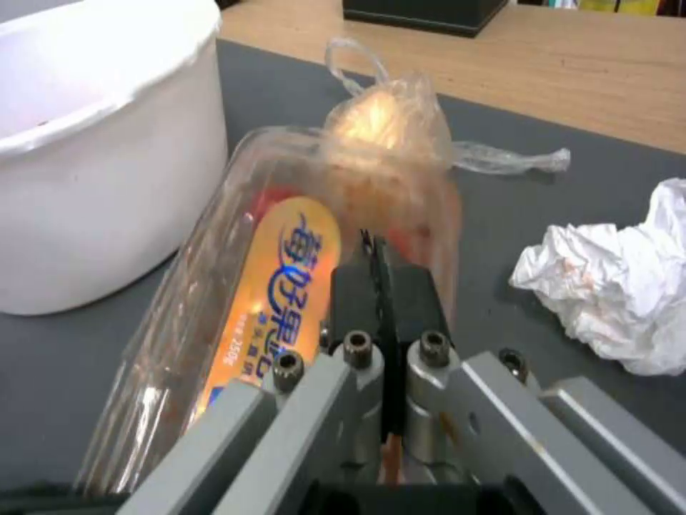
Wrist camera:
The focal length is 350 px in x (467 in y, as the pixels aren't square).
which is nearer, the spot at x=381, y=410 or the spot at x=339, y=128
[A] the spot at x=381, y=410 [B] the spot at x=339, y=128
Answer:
A
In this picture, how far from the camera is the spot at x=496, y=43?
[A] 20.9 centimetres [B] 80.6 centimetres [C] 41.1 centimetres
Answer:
C
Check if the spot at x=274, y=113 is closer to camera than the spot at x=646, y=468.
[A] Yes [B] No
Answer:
B
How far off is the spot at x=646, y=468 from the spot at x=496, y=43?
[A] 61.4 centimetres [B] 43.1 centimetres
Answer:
B
